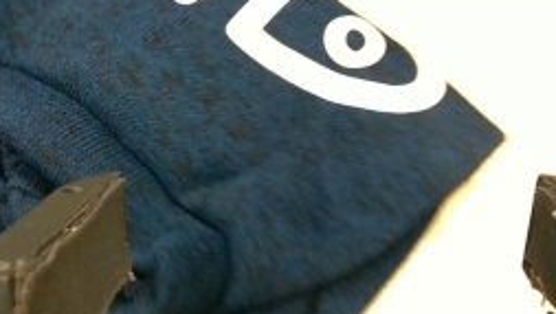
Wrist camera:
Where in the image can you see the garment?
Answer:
x=183, y=102
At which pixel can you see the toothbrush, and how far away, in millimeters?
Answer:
toothbrush not found
